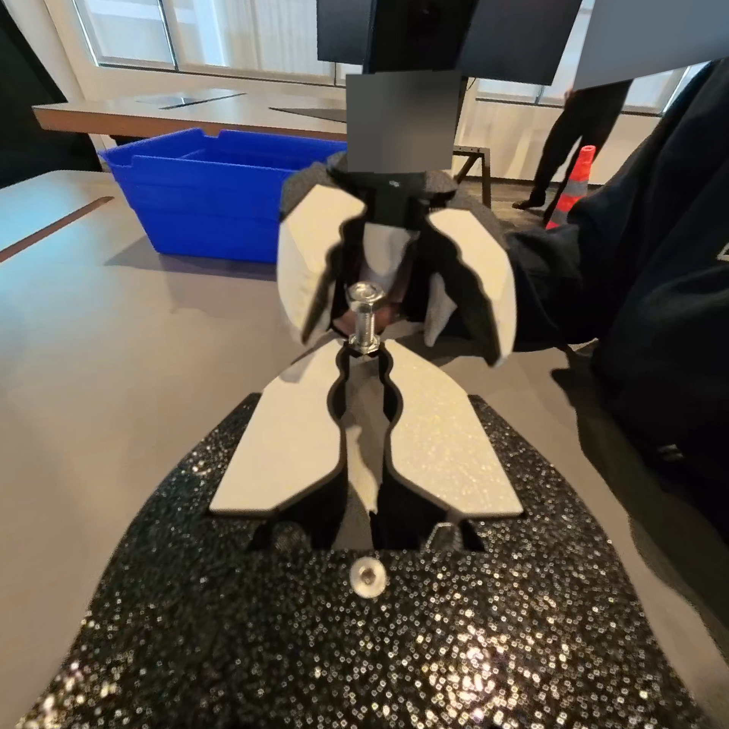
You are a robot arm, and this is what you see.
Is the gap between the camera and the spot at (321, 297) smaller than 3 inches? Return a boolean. false
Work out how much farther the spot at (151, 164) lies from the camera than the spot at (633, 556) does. around 5.3 inches
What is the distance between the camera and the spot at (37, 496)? around 6.3 inches
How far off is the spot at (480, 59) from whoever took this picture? around 82.7 inches
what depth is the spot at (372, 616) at around 1.8 inches
